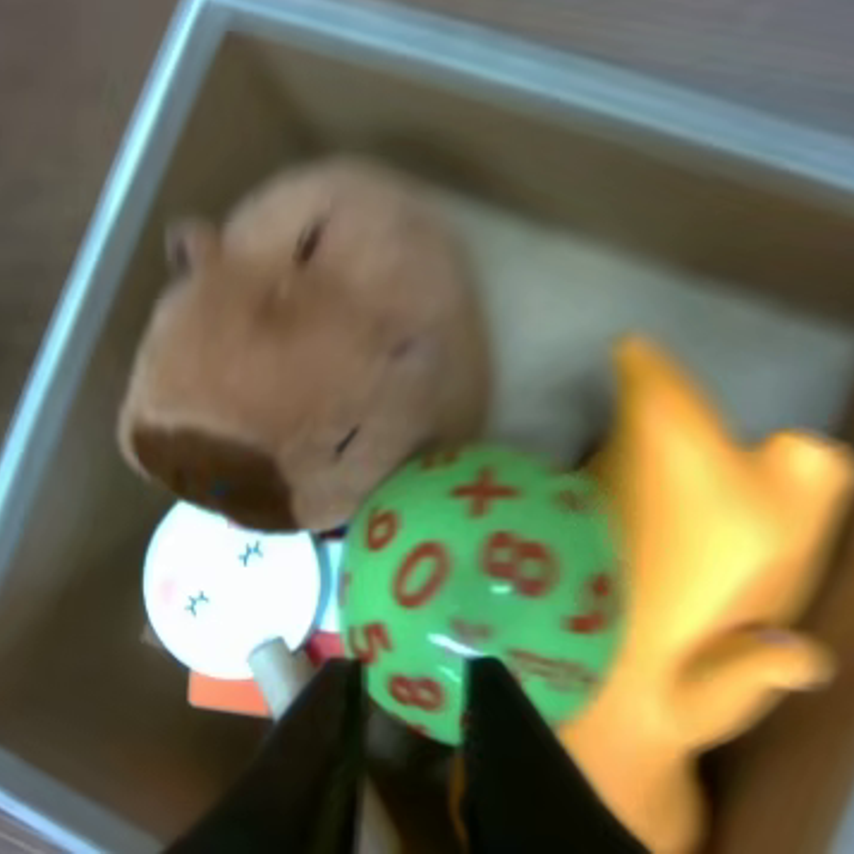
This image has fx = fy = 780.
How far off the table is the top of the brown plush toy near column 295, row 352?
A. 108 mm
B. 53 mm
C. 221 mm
A
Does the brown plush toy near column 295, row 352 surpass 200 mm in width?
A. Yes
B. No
B
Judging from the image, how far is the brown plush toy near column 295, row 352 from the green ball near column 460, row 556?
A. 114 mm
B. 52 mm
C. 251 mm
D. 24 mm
B
